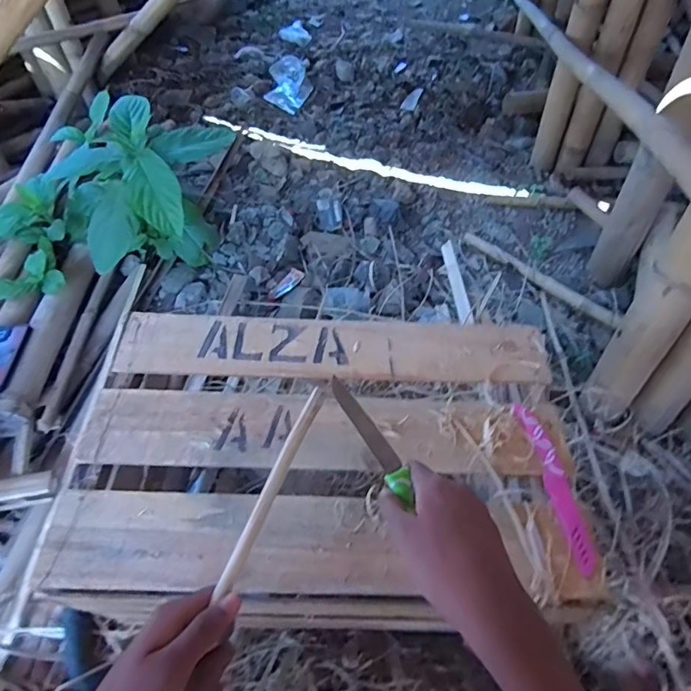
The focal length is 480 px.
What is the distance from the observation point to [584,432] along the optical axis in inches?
37.76

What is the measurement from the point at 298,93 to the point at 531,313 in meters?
1.288

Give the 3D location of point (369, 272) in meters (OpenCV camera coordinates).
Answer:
(0.067, -0.207, 1.279)

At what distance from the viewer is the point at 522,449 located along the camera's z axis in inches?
23.44

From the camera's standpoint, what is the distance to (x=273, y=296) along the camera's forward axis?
1.276 metres

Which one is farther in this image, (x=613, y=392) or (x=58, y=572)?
(x=613, y=392)

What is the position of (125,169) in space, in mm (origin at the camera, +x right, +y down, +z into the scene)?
(-497, -404, 1034)

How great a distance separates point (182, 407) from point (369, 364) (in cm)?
24.8

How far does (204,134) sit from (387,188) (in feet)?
2.081

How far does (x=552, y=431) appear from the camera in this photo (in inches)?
24.44

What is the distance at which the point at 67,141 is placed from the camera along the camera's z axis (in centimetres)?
125.3

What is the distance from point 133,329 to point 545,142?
141.8 centimetres

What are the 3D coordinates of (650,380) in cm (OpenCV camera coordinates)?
(56.6, 5.7, 89.6)

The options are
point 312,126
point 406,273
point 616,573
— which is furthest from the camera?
point 312,126

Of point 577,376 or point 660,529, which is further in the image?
point 577,376

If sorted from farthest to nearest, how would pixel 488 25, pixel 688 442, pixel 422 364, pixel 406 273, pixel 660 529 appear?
pixel 488 25 > pixel 406 273 > pixel 688 442 > pixel 660 529 > pixel 422 364

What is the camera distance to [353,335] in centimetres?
68.3

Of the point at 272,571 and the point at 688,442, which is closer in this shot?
the point at 272,571

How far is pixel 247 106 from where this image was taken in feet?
5.693

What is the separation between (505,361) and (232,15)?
2446 millimetres

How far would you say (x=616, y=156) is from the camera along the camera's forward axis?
145.1cm

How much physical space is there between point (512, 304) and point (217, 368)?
2.871 feet

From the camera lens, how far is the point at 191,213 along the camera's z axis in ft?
3.888
